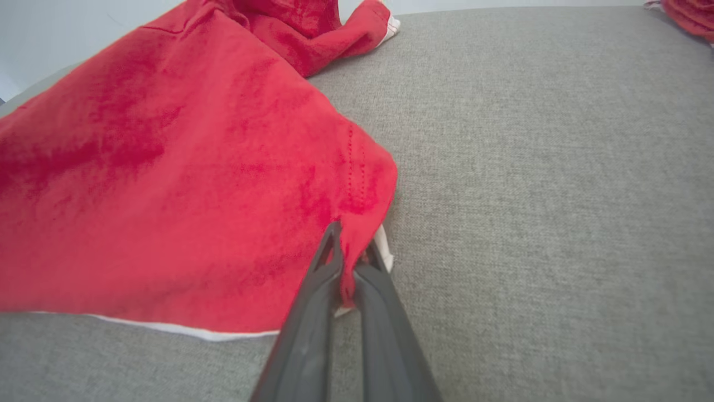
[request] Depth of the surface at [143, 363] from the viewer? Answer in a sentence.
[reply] Looking through the camera, the surface at [143, 363] is about 96 millimetres away.
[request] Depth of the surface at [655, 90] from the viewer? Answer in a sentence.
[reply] Looking through the camera, the surface at [655, 90] is about 144 millimetres away.
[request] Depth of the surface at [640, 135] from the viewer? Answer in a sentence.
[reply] Looking through the camera, the surface at [640, 135] is about 126 millimetres away.
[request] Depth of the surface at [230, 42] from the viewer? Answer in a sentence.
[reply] Looking through the camera, the surface at [230, 42] is about 150 millimetres away.
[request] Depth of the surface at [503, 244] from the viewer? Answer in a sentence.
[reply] Looking through the camera, the surface at [503, 244] is about 104 millimetres away.
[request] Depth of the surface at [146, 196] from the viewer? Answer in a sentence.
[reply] Looking through the camera, the surface at [146, 196] is about 136 millimetres away.
